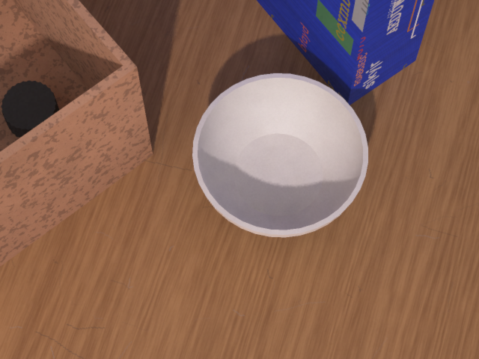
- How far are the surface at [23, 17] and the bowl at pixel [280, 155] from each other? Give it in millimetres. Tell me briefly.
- 195 mm or so.
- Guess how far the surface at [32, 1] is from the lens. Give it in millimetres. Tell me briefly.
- It's 697 mm away.
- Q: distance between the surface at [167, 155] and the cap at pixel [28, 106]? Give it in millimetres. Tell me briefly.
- approx 92 mm
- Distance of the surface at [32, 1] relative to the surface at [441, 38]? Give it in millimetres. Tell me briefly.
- They're about 266 mm apart.
